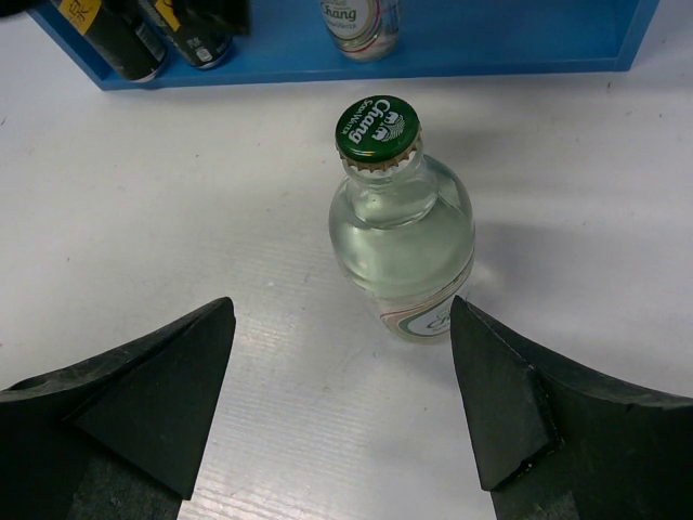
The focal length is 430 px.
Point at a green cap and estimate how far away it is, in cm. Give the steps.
Location: (379, 129)
Edge pixels: (335, 140), (419, 121)
Size in the image = sqrt((419 - 335)**2 + (140 - 121)**2) = 86 px
Actual size ~ 2.7 cm
Distance = focal length * actual size / size in the image = 430 * 2.7 / 86 = 13.5 cm
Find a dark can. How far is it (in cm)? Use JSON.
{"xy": [133, 49], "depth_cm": 39.8}
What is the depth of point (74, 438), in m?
0.066
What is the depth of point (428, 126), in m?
0.343
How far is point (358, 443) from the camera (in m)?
0.254
